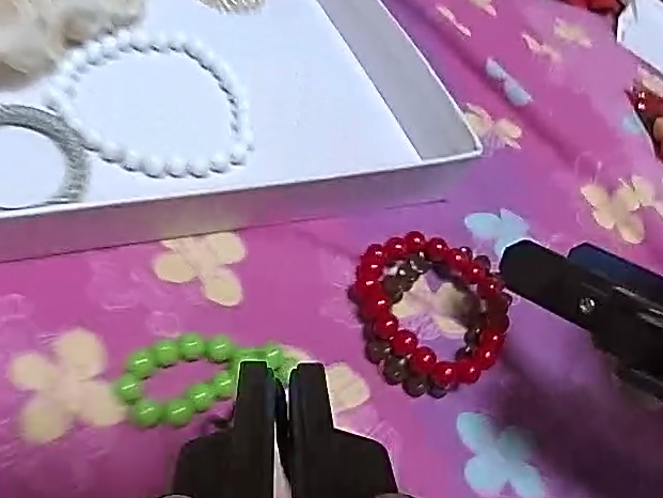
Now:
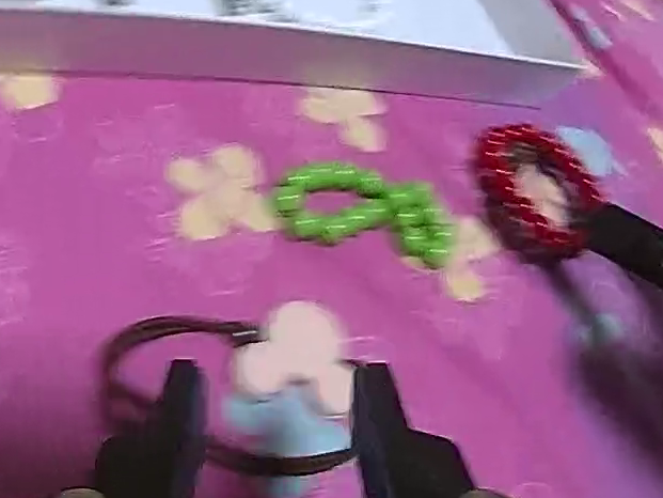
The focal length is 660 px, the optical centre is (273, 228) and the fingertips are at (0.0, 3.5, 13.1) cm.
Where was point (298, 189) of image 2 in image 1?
[139, 375]
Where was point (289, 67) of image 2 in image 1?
[140, 228]
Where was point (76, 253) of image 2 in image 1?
out of view
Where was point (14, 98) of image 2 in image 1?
out of view
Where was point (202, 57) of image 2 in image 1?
[44, 237]
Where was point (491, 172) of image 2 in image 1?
[370, 303]
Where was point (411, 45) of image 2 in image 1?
[262, 187]
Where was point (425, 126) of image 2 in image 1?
[297, 259]
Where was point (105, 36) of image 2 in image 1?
out of view
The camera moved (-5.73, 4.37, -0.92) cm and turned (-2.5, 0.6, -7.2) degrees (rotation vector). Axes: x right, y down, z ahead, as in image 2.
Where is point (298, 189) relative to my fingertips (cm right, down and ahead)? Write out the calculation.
Same point in image 1: (139, 375)
Lens distortion: small
Corrected for the turn = (139, 375) rotated by (2.5, -0.6, 7.2) degrees = (117, 327)
Parallax in x = 117 - 298 = -181 px
Pixels from centre = 117 - 273 = -156 px
Depth = (focal length * move right - pixels from centre * move ahead) / parallax = (660 * (-5.73) - (-156) * (-0.92)) / (-181) = (-3781.8 - 143.52) / (-181) = -3925.32 / (-181) = 21.7 cm
Right of the camera = (x - centre x) * depth / focal length = (298 - 273) * 21.7 / 660 = 0.8 cm
Down from the camera = (y - centre y) * depth / focal length = (189 - 228) * 21.7 / 660 = -1.3 cm
Offset = (right, down, depth) - fingertips = (0.8, -1.3, 21.7) - (0.0, 3.5, 13.1) = (0.8, -4.8, 8.6) cm
Is that point where the fingertips would close? no
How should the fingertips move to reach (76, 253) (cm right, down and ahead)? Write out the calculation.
Same point in image 1: out of view, so can't triangulate
Estimated depth ≈ 17.7 cm
Right of the camera ≈ -5.5 cm
Down from the camera ≈ 0.7 cm
Offset = (right, down, depth) - fingertips = (-5.5, 0.7, 17.7) - (0.0, 3.5, 13.1) = (-5.5, -2.8, 4.6) cm
Is that point where the fingertips would close? no
